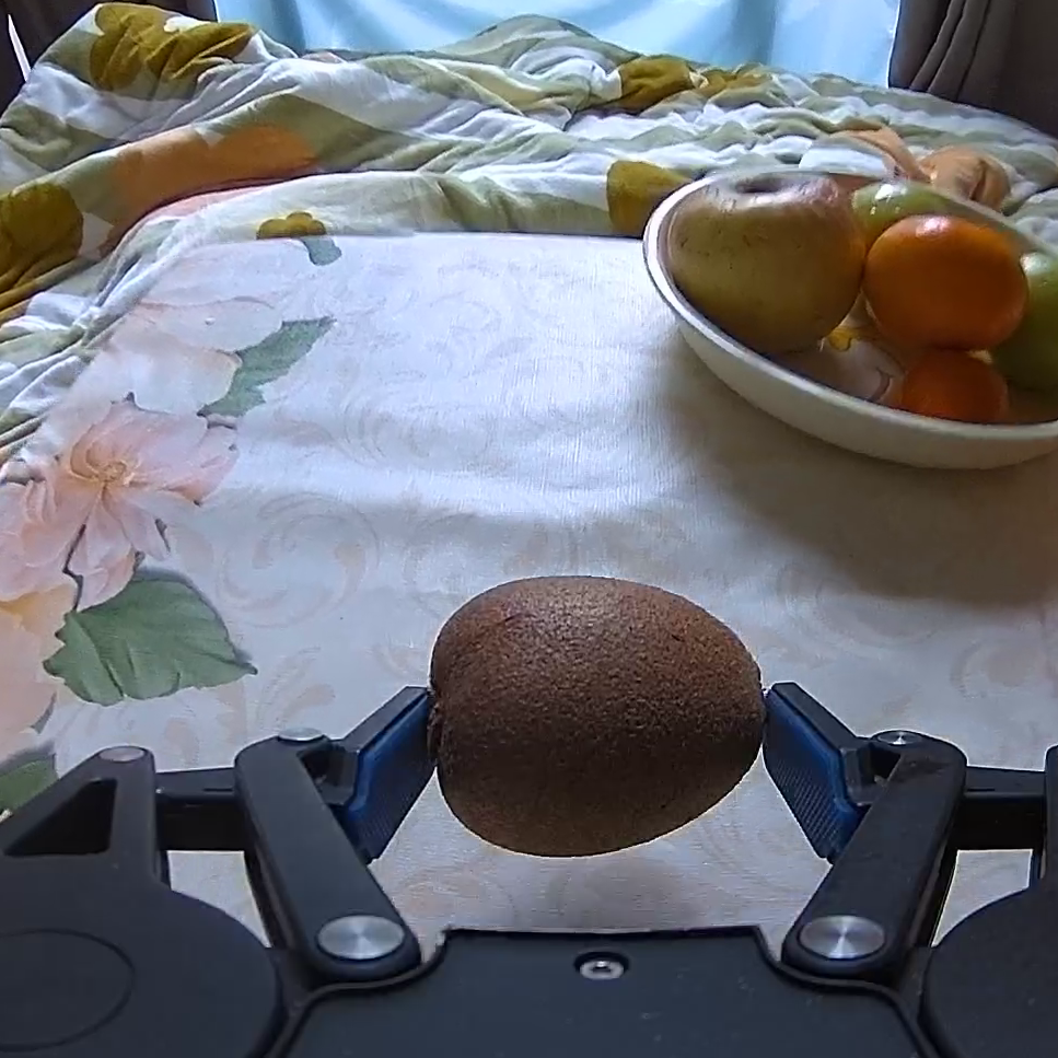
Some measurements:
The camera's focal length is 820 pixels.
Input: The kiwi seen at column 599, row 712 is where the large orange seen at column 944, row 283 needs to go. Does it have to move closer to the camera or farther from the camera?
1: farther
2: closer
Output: 2
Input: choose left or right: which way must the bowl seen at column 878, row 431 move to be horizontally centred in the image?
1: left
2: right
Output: 1
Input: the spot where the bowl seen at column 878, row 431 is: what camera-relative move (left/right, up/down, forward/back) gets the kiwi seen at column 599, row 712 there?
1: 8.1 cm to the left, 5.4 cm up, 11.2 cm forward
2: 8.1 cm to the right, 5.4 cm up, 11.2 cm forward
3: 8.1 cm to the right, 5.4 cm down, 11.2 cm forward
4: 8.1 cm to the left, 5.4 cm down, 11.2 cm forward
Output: 2
